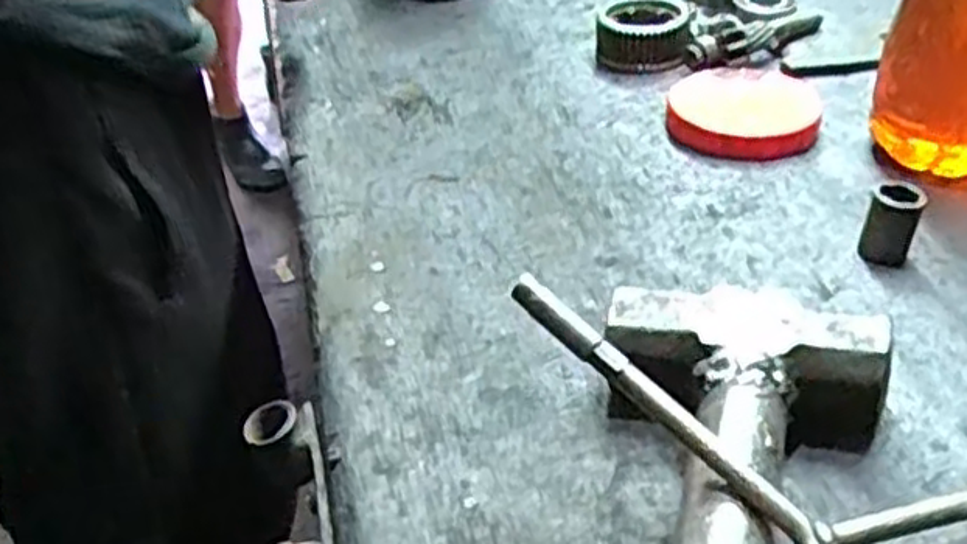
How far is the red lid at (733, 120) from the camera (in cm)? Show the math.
Opposite edges: (665, 109), (821, 119)
Real size ≈ 9.3 cm
Apparent size = √((821 - 665)² + (119 - 109)²) = 156 px
Focal length ≈ 1000 px
Depth = focal length · real size / apparent size = 1000 · 9.3 / 156 = 59.6 cm
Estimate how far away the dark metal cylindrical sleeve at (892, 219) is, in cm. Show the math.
Opposite edges: (903, 181), (879, 266)
Real size ≈ 4.2 cm
Apparent size = √((903 - 879)² + (266 - 181)²) = 88 px
Depth = focal length · real size / apparent size = 1000 · 4.2 / 88 = 47.7 cm
